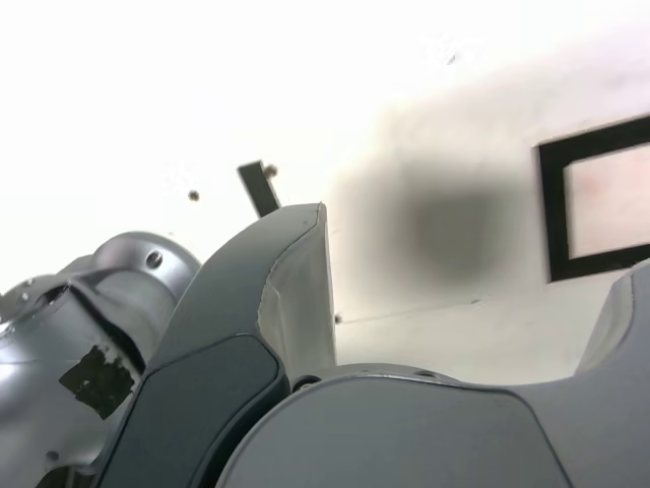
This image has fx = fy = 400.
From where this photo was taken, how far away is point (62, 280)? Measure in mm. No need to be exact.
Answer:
237 millimetres
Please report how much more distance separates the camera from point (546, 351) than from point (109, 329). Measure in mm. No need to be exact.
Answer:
70 millimetres
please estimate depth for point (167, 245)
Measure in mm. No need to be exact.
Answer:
311 millimetres
